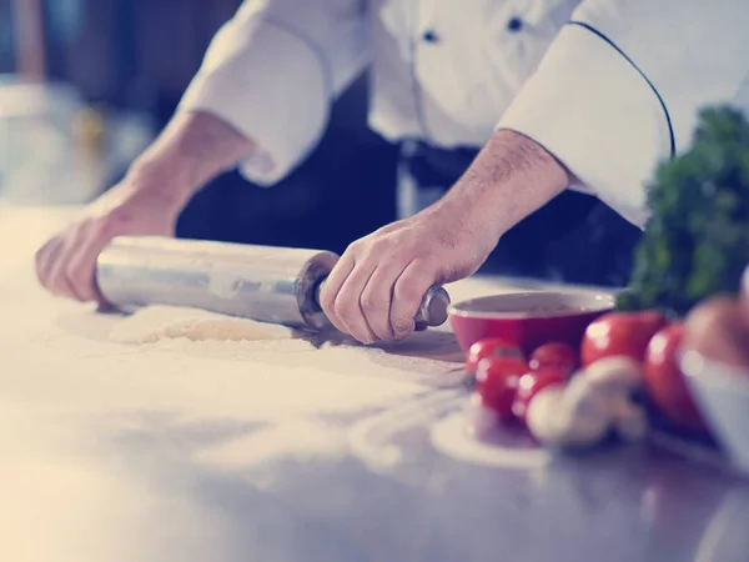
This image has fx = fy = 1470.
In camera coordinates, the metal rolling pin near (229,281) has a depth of 1.432 m.
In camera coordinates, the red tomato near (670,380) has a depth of 1.022 m.
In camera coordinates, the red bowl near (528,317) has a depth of 1.197 m.
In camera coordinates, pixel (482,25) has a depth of 1.700 m.
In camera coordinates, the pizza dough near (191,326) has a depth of 1.419 m.
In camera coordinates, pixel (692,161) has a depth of 1.026 m.
